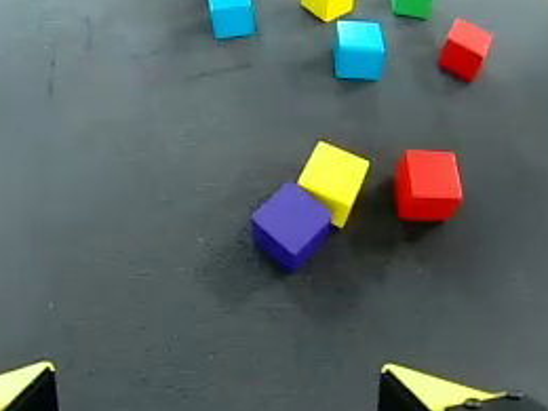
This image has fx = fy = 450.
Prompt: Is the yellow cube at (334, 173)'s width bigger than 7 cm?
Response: No.

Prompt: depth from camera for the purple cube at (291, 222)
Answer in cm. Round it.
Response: 22

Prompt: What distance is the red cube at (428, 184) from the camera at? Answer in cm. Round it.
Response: 22

